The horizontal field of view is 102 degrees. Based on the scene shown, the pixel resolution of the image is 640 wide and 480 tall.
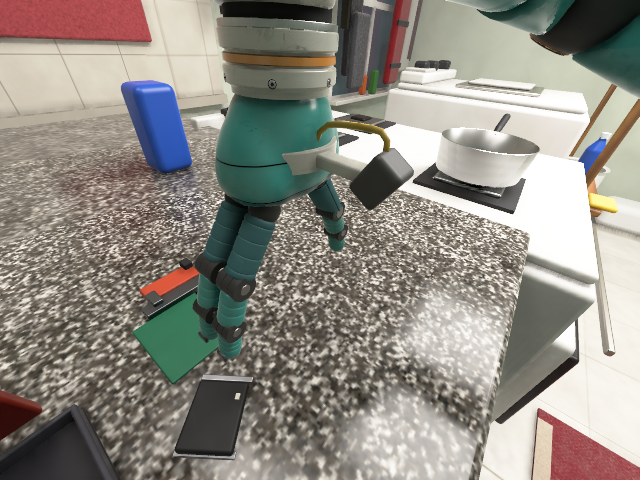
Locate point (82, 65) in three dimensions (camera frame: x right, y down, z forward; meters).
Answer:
(-1.025, -0.753, 1.129)

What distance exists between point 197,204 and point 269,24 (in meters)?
0.516

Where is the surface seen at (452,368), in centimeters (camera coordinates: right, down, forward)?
(15.2, 14.7, 30.0)

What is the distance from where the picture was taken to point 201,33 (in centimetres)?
143.5

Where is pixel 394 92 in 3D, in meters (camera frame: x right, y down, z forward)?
(0.518, -1.025, 1.819)

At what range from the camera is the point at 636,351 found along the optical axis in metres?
1.345

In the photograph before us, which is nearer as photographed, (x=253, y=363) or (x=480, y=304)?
(x=253, y=363)

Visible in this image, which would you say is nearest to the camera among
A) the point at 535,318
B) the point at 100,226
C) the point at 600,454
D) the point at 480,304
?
the point at 480,304

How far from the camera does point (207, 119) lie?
3.420ft

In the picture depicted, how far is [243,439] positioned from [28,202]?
66.1cm

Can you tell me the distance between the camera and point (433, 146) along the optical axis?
1060 mm

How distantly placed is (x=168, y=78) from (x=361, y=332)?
5.528 feet

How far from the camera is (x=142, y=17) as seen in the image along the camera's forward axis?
1.197m

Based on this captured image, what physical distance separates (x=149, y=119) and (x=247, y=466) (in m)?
0.671

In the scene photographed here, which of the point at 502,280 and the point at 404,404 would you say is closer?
the point at 404,404

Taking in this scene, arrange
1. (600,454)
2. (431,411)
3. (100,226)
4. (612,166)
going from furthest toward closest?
(612,166) → (600,454) → (100,226) → (431,411)

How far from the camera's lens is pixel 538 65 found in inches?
99.29

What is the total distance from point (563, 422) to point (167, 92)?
5.784 feet

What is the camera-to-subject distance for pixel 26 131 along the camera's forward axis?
893mm

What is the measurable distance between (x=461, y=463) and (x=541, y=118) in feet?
5.967

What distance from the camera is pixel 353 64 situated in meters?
2.315

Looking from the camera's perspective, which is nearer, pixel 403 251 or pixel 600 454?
pixel 403 251

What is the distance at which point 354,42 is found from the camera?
7.269 feet
